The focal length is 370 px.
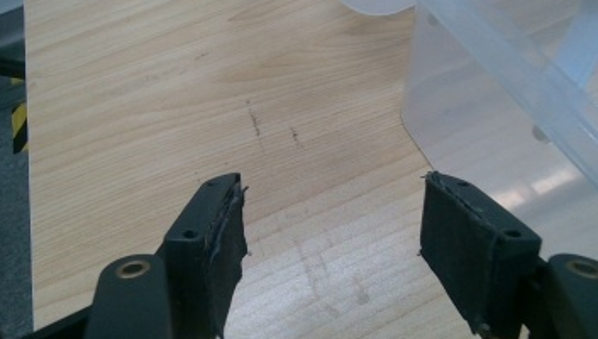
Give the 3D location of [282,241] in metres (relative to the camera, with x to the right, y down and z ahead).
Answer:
(-0.009, 0.039, 0.196)

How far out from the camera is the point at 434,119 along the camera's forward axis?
182 millimetres

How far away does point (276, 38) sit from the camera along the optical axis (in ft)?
0.873

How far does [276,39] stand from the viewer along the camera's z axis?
0.869ft

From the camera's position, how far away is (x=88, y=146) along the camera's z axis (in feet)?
0.795

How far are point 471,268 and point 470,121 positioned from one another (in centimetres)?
9.4

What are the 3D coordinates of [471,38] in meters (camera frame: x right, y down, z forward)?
(0.057, -0.043, 0.122)

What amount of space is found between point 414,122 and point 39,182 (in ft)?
0.771

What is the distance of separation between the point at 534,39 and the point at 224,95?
204 mm

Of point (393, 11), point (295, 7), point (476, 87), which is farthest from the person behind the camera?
point (295, 7)

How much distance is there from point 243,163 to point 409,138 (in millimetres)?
99

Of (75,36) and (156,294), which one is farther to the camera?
(75,36)

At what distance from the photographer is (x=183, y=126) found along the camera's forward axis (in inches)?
9.45

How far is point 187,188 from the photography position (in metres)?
0.218

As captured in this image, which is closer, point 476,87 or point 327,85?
point 476,87

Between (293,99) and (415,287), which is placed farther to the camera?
(293,99)

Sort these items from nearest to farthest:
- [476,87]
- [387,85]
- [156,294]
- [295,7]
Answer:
1. [156,294]
2. [476,87]
3. [387,85]
4. [295,7]

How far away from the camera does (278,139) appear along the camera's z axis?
0.226 meters

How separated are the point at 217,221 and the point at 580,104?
0.097 meters

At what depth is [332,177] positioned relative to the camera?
0.210 meters

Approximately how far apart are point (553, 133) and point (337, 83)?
15.0 cm

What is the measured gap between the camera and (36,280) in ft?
0.664

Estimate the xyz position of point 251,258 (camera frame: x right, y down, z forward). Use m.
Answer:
(-0.025, 0.047, 0.194)
